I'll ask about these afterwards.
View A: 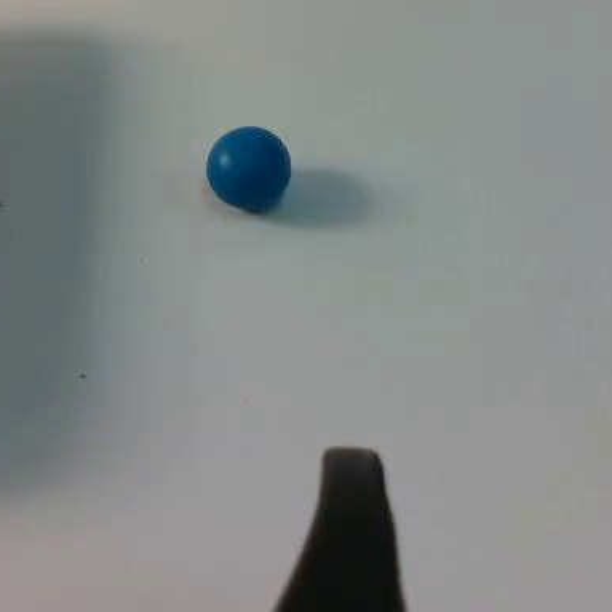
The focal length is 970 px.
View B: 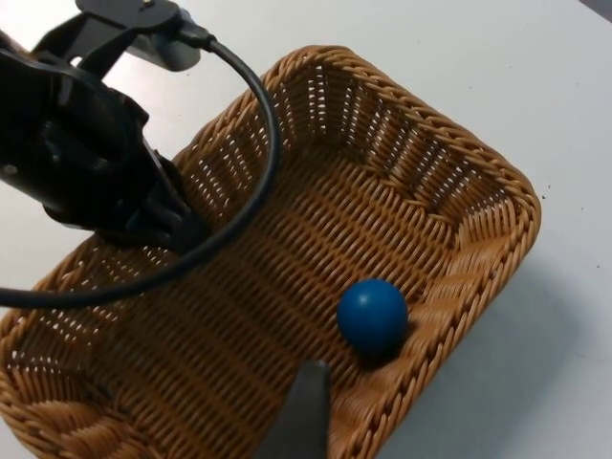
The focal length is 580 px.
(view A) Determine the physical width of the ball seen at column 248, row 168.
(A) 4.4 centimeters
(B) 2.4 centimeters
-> (A)
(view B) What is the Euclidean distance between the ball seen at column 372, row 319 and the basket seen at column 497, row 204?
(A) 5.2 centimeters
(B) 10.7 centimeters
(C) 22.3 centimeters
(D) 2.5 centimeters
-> (B)
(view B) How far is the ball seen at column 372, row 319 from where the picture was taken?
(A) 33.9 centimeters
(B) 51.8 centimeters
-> (A)
